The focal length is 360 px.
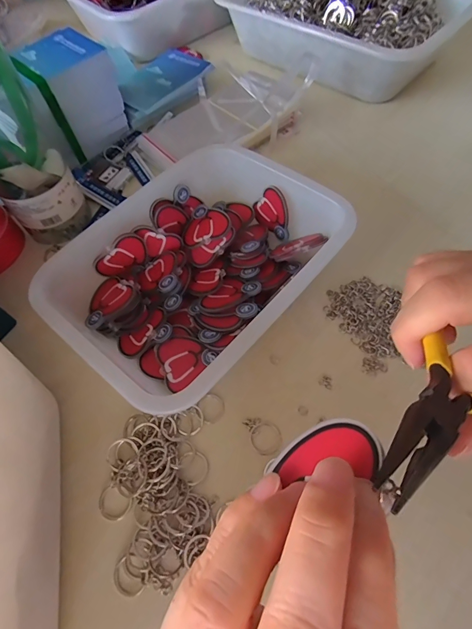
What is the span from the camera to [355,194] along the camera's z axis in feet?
1.394

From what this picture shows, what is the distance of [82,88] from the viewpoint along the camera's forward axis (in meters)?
0.401

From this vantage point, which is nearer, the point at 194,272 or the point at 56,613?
the point at 56,613

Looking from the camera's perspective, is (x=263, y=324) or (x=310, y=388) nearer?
(x=263, y=324)

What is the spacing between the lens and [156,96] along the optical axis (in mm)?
485

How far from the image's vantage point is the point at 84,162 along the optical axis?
0.458 meters

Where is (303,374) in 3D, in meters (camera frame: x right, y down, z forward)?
(0.059, 0.052, 0.310)

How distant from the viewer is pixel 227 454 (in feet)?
0.923

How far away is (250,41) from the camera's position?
537 mm

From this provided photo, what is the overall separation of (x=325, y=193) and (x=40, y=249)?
1.038 feet

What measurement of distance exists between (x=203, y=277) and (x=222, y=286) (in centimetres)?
2.2

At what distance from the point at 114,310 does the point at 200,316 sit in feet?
0.248

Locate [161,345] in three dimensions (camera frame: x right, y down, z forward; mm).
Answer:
(-64, 27, 307)

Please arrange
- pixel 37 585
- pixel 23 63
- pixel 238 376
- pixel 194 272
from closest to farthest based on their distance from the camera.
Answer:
pixel 37 585 < pixel 238 376 < pixel 194 272 < pixel 23 63

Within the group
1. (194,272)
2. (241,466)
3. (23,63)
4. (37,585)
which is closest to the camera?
(37,585)

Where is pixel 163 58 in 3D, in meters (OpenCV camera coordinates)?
(-0.106, -0.377, 0.526)

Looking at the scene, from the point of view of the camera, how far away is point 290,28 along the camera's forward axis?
18.26 inches

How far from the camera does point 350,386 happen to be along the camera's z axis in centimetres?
30.1

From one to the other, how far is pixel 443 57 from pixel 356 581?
65.4cm

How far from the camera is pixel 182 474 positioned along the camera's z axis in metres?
0.273

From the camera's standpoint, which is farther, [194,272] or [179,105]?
[179,105]

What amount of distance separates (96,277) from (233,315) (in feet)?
0.457

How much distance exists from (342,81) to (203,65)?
0.198m
